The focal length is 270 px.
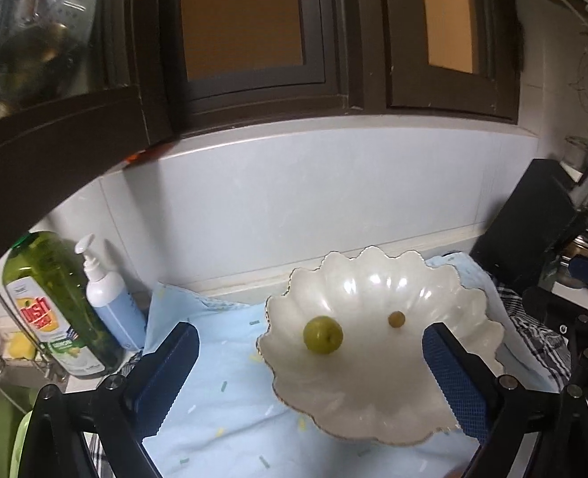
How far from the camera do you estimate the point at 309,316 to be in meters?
0.355

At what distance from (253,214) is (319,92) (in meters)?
0.244

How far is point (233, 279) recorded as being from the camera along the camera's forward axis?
39.5cm

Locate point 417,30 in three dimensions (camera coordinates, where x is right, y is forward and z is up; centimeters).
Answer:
(18.7, 30.5, 33.2)

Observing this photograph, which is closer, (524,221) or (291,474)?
(291,474)

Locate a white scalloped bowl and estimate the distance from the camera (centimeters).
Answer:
(358, 416), 23.3 centimeters

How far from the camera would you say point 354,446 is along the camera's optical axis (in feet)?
0.708

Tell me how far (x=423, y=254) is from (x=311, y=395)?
29.9 cm

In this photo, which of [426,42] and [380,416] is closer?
[380,416]

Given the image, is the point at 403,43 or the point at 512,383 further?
the point at 403,43

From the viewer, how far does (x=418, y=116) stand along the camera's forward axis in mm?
373

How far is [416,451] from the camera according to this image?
0.639 feet

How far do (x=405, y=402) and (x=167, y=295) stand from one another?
34.0cm

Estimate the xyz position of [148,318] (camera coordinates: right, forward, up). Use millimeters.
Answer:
(-222, 358, -117)

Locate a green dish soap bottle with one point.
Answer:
(51, 300)

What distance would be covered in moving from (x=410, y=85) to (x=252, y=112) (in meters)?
0.254

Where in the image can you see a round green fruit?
(323,335)

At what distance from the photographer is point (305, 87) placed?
40.7 cm

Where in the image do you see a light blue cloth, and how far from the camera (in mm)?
(225, 412), 262 mm

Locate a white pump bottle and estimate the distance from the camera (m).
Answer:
(107, 296), 0.284 m

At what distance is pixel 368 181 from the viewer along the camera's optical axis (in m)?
0.358

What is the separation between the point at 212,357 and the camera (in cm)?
33.0

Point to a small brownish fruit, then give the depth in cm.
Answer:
[396,319], 33.1 cm
